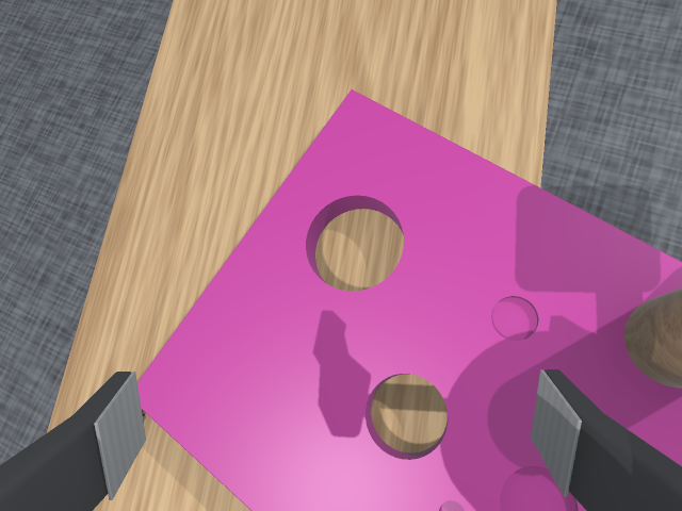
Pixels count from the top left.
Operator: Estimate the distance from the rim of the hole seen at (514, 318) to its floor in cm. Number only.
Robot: 0.3
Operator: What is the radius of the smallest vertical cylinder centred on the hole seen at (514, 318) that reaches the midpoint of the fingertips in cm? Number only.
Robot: 6.3
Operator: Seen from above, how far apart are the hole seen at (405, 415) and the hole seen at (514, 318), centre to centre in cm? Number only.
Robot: 6.1
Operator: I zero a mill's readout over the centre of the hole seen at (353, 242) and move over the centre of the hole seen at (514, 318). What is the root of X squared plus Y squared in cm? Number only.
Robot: 7.7
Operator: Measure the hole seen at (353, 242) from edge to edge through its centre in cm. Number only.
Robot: 4.6
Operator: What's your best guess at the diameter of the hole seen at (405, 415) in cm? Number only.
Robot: 3.4
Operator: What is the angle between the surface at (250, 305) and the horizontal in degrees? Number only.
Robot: 0
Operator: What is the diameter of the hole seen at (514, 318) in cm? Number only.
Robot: 1.9
